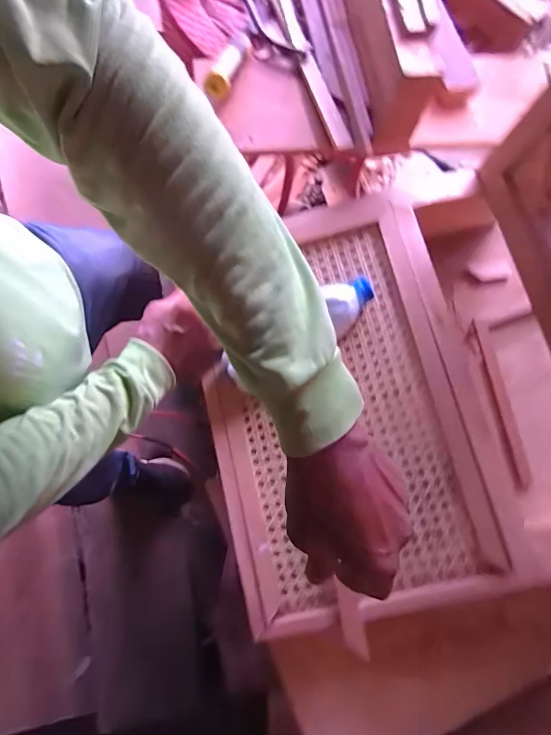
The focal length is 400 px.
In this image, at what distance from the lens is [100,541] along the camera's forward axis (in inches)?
58.29

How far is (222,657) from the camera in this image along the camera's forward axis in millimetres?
1145

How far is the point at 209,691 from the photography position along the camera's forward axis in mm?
1075

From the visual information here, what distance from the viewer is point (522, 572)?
16.13 inches

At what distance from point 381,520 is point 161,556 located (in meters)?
1.43

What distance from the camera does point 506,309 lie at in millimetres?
566

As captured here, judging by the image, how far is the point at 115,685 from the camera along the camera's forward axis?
1112 mm

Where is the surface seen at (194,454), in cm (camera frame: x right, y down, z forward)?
(-25.0, 27.1, 122.8)

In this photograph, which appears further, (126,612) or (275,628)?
(126,612)

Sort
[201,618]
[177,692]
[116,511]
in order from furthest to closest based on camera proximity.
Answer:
[116,511]
[201,618]
[177,692]

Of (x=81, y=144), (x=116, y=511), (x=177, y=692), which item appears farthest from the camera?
(x=116, y=511)

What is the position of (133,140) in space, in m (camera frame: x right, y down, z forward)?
(-0.069, -0.111, 0.193)

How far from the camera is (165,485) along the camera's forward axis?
47.51 inches

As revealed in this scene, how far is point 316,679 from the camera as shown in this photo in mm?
456

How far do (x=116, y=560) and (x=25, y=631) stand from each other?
313 millimetres

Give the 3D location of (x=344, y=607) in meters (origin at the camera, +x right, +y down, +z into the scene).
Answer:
(0.074, 0.257, 0.424)

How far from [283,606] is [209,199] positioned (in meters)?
0.42

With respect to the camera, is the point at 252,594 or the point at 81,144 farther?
the point at 252,594

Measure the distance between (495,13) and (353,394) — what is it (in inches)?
27.28

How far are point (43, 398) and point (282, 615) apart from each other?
0.34m

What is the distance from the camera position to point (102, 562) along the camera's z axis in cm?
142.5

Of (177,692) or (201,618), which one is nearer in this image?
(177,692)

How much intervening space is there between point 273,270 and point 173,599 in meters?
1.42
